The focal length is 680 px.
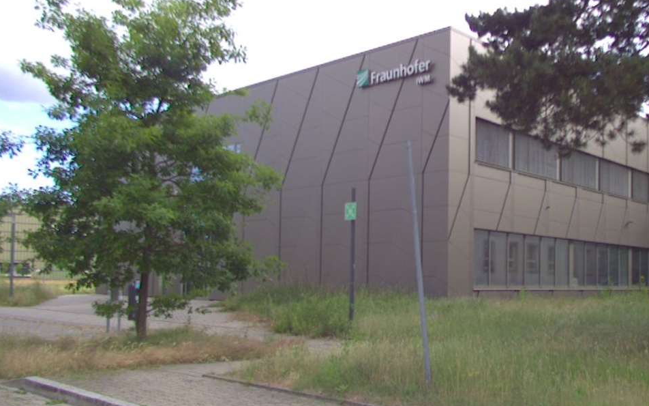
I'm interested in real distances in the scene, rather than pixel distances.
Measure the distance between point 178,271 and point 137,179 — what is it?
1.93 meters

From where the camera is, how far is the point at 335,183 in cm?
2783

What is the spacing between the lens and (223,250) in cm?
1372

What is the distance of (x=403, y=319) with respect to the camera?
16.0 m

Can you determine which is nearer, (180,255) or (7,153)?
(7,153)

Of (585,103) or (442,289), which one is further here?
(442,289)

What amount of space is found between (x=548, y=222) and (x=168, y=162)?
18.7 metres

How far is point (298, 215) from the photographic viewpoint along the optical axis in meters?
29.5

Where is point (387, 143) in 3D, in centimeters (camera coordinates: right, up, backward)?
(244, 216, -2582)

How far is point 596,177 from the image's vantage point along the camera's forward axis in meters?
31.4

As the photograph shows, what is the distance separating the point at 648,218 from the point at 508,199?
555 inches

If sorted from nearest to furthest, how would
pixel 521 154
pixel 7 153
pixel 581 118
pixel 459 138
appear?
pixel 581 118
pixel 7 153
pixel 459 138
pixel 521 154

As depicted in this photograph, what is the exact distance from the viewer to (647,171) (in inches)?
1390

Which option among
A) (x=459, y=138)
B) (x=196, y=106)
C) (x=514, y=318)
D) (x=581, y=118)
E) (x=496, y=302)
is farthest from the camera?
(x=459, y=138)

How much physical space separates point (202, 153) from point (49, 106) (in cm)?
275

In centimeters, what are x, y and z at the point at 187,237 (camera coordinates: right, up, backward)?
(-246, -62, -1280)

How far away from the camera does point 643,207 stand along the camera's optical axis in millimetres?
34800

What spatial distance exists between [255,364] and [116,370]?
2.26m

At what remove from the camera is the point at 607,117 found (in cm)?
968

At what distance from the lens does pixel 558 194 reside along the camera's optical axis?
28.6 meters

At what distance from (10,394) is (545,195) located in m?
22.7

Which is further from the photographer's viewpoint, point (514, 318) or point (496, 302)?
point (496, 302)

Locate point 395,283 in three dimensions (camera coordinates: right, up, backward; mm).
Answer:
(2653, -2895, -24870)
